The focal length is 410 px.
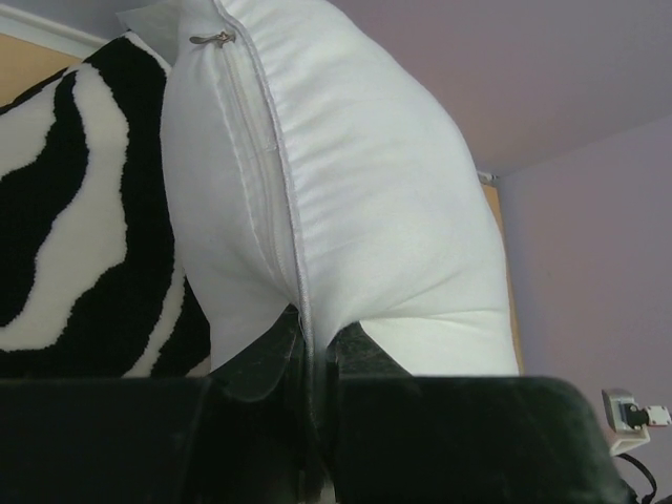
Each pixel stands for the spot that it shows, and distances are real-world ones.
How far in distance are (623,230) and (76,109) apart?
88.6 cm

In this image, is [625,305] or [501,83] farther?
[625,305]

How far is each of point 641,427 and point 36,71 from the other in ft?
2.445

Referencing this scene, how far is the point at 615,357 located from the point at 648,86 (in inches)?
18.98

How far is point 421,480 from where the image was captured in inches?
1.15

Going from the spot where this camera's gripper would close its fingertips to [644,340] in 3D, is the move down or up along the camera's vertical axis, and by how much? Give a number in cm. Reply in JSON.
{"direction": "down", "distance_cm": 13.5}

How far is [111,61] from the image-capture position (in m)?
0.372

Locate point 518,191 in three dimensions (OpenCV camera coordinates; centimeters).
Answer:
(42.0, -15.5, 95.8)

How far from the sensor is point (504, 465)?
0.029m

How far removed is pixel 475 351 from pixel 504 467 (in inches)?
5.56

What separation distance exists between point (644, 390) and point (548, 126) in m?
0.513

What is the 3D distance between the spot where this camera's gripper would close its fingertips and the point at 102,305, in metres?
0.226

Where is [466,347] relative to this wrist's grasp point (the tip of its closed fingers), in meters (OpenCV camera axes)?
(0.056, 0.018, 0.010)

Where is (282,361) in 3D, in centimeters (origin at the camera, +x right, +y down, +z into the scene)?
(-1.2, 2.1, 8.5)

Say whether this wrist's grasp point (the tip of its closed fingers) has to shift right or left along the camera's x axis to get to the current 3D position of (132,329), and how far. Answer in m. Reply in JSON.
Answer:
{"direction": "left", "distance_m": 0.152}

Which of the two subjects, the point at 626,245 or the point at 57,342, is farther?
the point at 626,245

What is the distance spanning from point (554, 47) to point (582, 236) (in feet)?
1.397

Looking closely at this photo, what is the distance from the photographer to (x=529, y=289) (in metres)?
0.919

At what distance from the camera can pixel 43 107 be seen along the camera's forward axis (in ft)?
1.074

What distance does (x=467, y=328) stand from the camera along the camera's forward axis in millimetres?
161

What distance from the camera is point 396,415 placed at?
32 mm

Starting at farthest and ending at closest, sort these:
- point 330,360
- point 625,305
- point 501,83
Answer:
1. point 625,305
2. point 501,83
3. point 330,360

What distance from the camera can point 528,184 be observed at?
93.8 centimetres

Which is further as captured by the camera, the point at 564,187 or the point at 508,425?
the point at 564,187

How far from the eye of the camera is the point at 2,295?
266mm

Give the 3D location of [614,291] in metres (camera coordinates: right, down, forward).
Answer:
(0.533, 0.065, 0.786)

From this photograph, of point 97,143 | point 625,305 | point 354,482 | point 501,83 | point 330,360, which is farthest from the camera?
point 625,305
